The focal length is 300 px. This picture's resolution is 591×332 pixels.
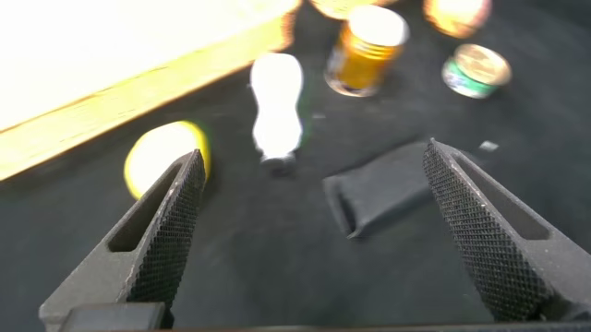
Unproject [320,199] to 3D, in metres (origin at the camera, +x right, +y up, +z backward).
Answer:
(0.035, -0.039, -0.333)

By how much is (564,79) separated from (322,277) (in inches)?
19.81

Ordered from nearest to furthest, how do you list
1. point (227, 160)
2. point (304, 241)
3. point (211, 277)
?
1. point (211, 277)
2. point (304, 241)
3. point (227, 160)

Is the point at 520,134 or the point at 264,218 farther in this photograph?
the point at 520,134

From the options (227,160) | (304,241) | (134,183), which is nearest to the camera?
(134,183)

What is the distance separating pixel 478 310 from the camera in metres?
0.310

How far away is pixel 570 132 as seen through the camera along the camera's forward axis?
427mm

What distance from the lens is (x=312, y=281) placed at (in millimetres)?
298

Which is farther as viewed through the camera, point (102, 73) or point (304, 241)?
point (102, 73)

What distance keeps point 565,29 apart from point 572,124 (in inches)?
8.36

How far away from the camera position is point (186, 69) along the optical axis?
33.4cm

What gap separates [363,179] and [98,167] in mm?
281

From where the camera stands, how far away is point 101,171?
31.1cm

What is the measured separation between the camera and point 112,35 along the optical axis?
0.370m

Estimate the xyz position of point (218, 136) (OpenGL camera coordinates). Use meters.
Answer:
(-0.083, 0.032, -0.346)

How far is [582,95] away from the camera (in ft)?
1.512

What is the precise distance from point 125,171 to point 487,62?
0.483 m

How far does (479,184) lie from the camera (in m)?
0.093

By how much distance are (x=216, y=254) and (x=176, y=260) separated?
8.40 inches

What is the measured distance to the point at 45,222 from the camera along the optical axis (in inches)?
11.18

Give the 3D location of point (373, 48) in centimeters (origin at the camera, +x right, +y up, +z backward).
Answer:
(9.1, 12.7, -32.3)

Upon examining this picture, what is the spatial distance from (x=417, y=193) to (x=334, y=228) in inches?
3.78

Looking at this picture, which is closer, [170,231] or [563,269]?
[563,269]
